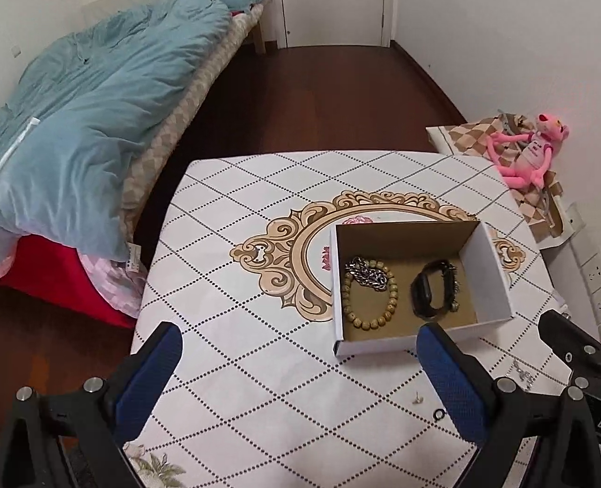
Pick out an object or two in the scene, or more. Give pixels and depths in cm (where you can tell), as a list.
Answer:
- bead bracelet [389,302]
- black band [431,292]
- open cardboard box [489,269]: 26.0 cm
- blue quilt [76,129]: 32.6 cm
- small stud [418,398]: 24.7 cm

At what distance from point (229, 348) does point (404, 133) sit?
1250 millimetres

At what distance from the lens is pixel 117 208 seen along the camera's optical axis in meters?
0.380

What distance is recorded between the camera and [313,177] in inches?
16.73

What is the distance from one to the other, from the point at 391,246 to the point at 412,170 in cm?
18.0

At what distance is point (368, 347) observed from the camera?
9.67 inches

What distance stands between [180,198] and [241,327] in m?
0.237

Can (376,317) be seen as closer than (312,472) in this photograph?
No

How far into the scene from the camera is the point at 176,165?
1155mm

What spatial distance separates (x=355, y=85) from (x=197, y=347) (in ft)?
5.454

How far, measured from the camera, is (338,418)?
0.244 meters

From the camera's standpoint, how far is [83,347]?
719 millimetres

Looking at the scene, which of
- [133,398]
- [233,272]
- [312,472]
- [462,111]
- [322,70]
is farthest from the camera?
[322,70]

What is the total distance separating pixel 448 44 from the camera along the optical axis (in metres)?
1.076

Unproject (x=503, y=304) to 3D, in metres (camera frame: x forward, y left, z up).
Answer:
(0.233, -0.205, -0.062)

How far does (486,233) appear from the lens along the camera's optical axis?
0.877 feet

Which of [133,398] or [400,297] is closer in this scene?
[133,398]

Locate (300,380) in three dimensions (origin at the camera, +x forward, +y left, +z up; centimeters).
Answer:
(26.9, -0.1, -13.9)
